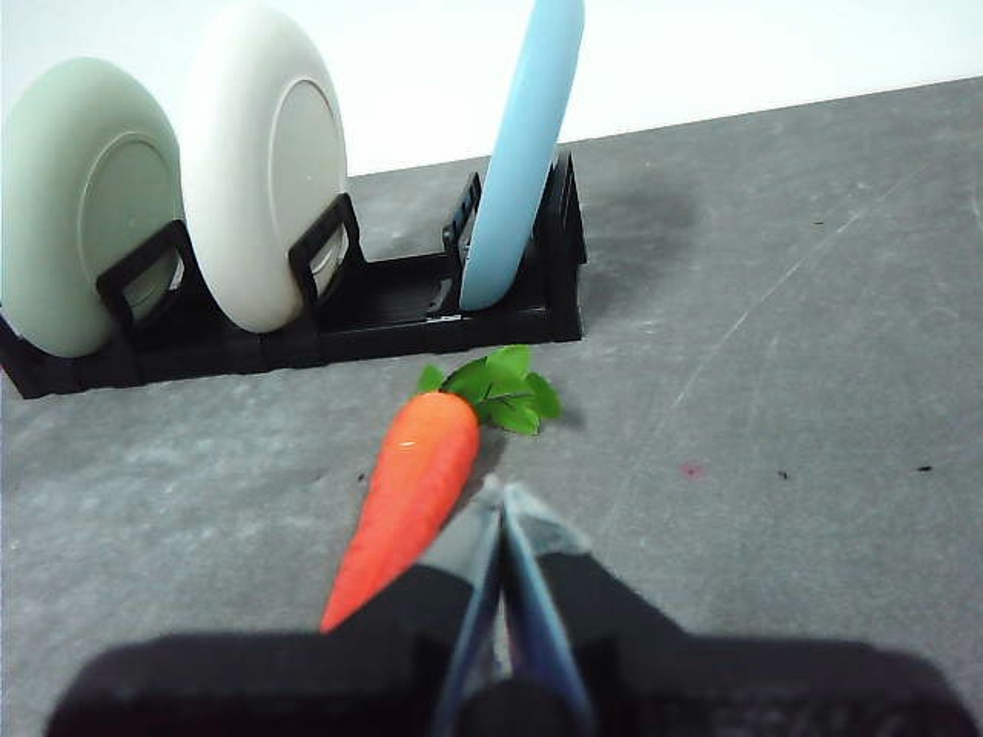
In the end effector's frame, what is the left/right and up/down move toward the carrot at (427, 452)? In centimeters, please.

left 3.2; down 7.1

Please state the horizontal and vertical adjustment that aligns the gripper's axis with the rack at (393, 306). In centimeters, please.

left 7.7; down 6.6

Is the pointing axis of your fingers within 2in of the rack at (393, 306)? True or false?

false

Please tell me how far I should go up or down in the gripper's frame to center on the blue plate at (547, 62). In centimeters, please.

up 8.7

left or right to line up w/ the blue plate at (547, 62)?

right

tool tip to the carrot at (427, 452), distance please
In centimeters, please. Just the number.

16.9

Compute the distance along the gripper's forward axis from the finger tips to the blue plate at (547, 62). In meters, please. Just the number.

0.235

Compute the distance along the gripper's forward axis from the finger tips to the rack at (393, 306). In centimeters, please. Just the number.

35.9

